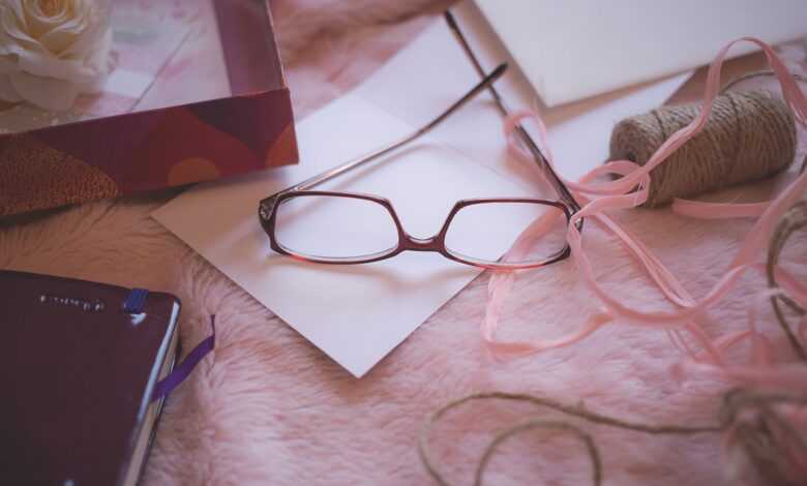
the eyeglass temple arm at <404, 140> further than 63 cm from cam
No

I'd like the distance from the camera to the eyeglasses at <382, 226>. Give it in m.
0.352 m

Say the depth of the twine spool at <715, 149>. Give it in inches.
13.3 in

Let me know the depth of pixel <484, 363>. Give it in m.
0.313 m

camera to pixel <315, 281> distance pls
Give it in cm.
33.5 cm

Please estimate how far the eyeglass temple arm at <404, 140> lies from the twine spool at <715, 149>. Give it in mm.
137 mm

